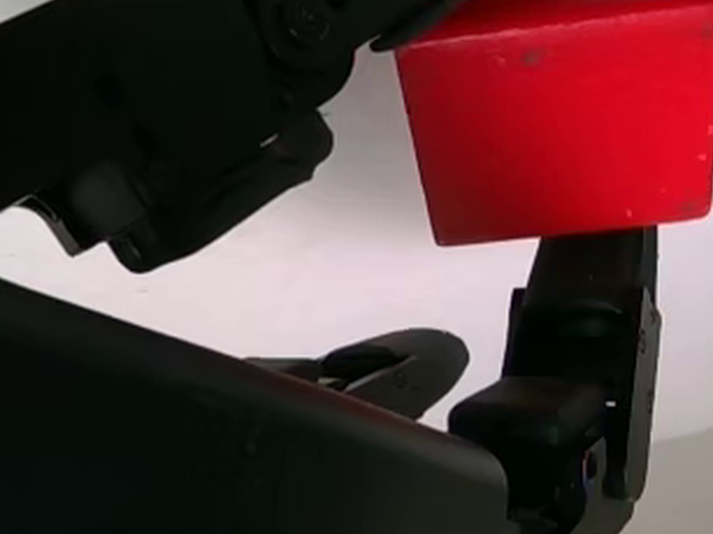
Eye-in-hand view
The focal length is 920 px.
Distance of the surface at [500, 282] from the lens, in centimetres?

34.1

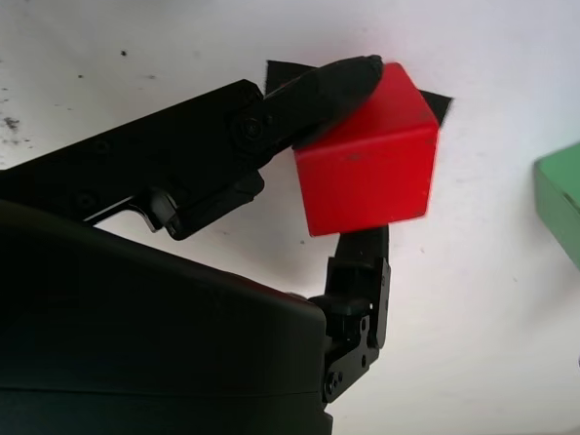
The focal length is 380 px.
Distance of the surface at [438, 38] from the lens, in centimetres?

14.8

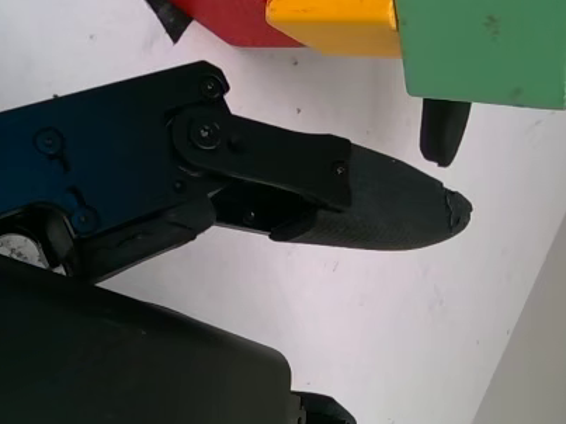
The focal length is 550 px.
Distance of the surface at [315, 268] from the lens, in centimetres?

34.1

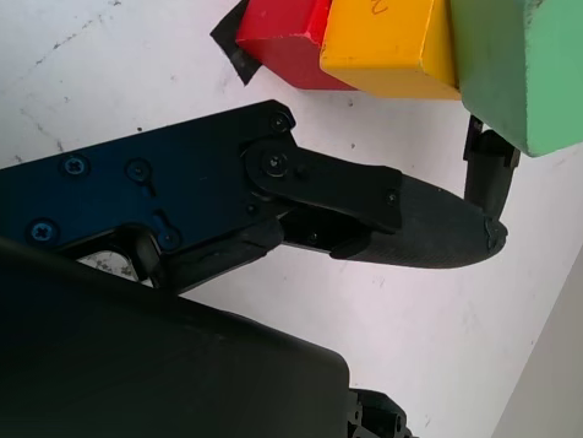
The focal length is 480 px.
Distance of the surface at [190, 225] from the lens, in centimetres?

8.2

